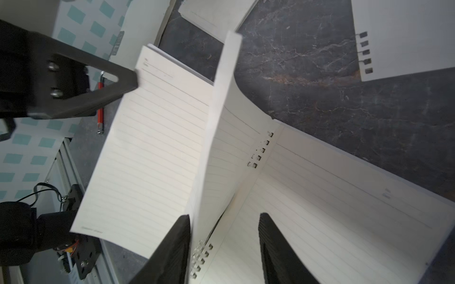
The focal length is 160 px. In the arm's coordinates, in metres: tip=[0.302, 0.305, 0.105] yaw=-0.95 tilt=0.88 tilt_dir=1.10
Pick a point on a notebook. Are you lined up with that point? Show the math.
Notebook: at (330, 219)
Spot straight below the gripper: (267, 211)
Offset right in the image ≈ 0.058 m
Offset up in the image ≈ -0.003 m
Image right, in the arm's axes = (cos(yaw), sin(yaw)) = (cos(-0.95), sin(-0.95)) = (0.582, -0.813)
Image up, in the arm's axes = (-sin(yaw), cos(yaw)) = (0.813, 0.582)
Move = offset right · image right + offset up · image up = 0.058 · (0.582, -0.813) + (-0.003) · (0.813, 0.582) = (0.031, -0.049) m
New position = tip + move = (0.302, 0.305) + (0.031, -0.049) = (0.333, 0.256) m
Distance to move = √(0.031² + (-0.049)²) = 0.058 m
Lined up (within 0.02 m)? 0.058 ≥ 0.02, so no
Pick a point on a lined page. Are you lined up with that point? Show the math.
Lined page: at (136, 196)
Spot straight below the gripper: (267, 211)
Offset right in the image ≈ -0.133 m
Offset up in the image ≈ 0.013 m
Image right, in the arm's axes = (cos(yaw), sin(yaw)) = (cos(-0.95), sin(-0.95)) = (0.582, -0.813)
Image up, in the arm's axes = (-sin(yaw), cos(yaw)) = (0.813, 0.582)
Move = offset right · image right + offset up · image up = -0.133 · (0.582, -0.813) + 0.013 · (0.813, 0.582) = (-0.067, 0.116) m
New position = tip + move = (0.302, 0.305) + (-0.067, 0.116) = (0.235, 0.421) m
Distance to move = √((-0.067)² + 0.116²) = 0.134 m
Lined up (within 0.02 m)? 0.134 ≥ 0.02, so no
